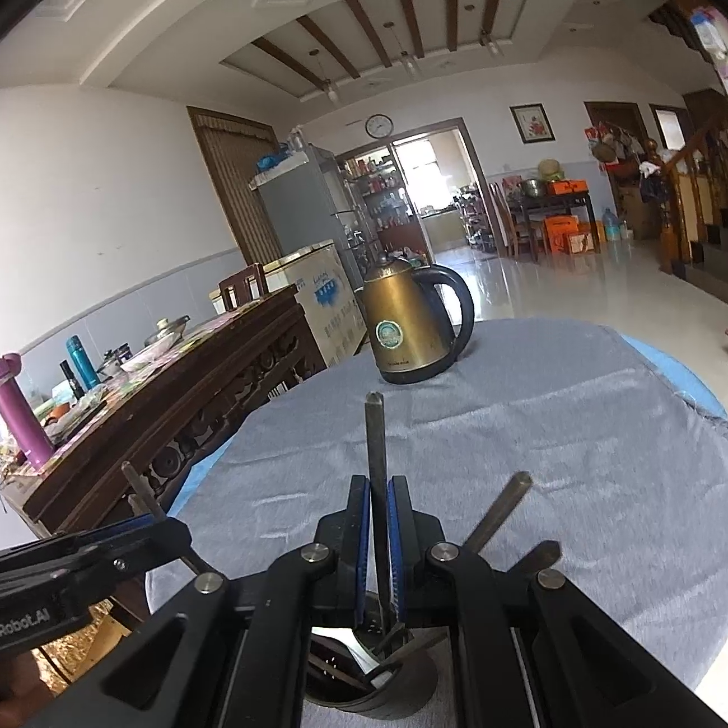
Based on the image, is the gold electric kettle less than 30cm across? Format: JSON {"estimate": true}
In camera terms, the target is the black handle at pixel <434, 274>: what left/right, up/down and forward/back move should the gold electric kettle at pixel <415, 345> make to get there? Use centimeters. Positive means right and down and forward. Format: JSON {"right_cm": 3.0, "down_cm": -11.8, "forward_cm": -3.1}
